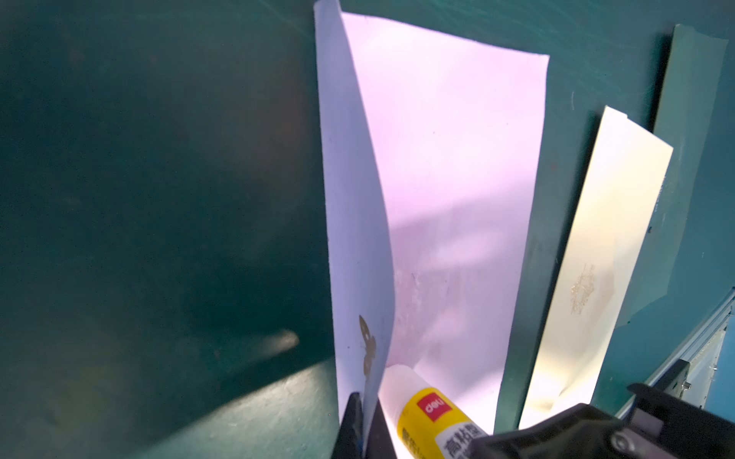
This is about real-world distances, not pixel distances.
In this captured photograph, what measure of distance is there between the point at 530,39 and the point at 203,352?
7.41 inches

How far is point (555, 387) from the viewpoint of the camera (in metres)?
0.207

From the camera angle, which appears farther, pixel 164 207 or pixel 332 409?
pixel 332 409

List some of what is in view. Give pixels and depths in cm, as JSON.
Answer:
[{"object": "cream envelope", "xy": [609, 258], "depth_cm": 20.1}, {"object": "yellow glue stick", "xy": [430, 413], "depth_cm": 10.1}, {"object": "lavender envelope", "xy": [458, 159], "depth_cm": 11.8}]

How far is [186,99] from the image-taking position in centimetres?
7.3

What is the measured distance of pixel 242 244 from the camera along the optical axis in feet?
0.285

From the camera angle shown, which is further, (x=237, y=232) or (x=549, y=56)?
(x=549, y=56)

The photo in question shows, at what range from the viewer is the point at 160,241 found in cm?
7.7

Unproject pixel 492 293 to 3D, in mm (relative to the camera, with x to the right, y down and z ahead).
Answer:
(74, 27, 149)

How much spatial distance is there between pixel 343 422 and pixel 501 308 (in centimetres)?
12.0

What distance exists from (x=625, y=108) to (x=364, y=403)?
236mm

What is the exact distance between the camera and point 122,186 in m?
0.071

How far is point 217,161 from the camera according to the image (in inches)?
3.12

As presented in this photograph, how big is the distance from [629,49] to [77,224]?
27.8 cm

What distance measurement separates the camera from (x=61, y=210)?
67mm

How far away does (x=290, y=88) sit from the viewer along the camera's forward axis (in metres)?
0.083

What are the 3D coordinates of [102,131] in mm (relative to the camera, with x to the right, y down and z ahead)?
(-68, -28, 67)

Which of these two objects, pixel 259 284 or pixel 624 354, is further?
pixel 624 354
